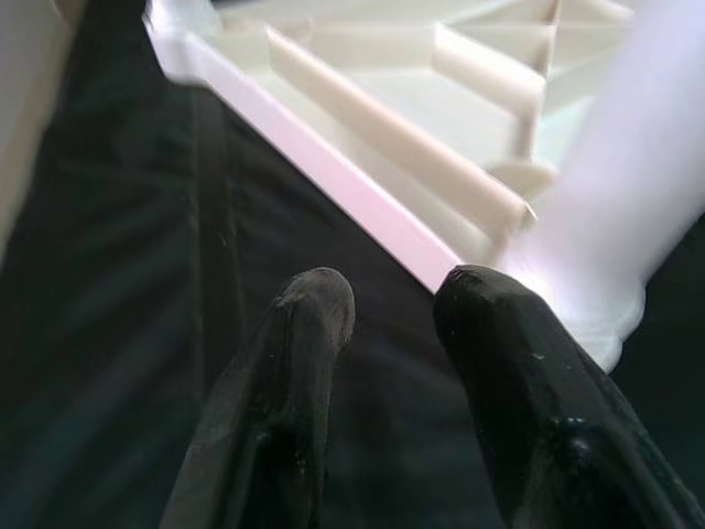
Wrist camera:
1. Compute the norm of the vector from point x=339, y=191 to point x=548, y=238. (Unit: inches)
4.1 in
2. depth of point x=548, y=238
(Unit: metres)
0.161 m
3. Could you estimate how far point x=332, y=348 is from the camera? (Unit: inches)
3.1 in
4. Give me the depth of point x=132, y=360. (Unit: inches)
7.3 in
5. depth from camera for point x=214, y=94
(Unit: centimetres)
31.1 cm
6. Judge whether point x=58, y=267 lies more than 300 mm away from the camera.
Nope
